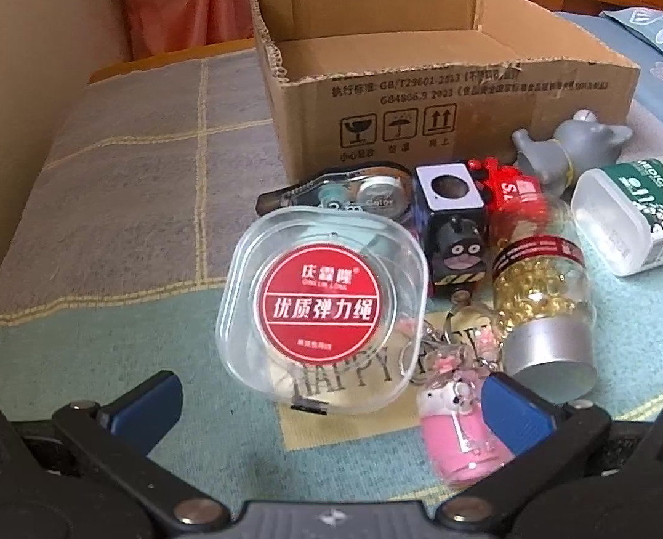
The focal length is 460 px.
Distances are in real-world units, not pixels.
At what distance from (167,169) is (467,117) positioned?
19.3 centimetres

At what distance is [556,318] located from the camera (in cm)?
16.0

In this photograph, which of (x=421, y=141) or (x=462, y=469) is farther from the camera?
(x=421, y=141)

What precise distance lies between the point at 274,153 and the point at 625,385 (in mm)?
251

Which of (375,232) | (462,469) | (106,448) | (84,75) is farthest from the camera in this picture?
(84,75)

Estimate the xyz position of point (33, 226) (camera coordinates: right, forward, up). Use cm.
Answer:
(-19.5, 25.4, 2.7)

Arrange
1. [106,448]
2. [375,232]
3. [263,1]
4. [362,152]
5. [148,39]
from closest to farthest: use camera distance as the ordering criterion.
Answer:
[106,448]
[375,232]
[362,152]
[263,1]
[148,39]

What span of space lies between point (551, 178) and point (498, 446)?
0.518ft

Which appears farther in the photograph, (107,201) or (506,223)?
(107,201)

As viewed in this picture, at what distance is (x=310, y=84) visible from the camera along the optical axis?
20.7 centimetres

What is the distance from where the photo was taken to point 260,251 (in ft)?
0.54

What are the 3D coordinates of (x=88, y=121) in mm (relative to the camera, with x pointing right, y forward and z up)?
(-211, 343, 128)

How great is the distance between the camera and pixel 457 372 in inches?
6.37

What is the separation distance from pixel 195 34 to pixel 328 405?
737 millimetres

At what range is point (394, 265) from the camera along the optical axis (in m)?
0.16

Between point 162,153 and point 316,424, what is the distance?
222mm

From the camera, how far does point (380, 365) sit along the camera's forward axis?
15.3 centimetres

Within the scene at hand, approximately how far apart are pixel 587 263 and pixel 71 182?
337 mm

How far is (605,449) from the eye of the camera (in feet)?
0.27

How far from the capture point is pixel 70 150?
312 millimetres

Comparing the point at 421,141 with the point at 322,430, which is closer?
the point at 322,430

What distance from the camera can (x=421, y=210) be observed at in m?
0.20

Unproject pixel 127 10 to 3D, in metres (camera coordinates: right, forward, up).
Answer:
(-0.372, 0.680, 0.470)
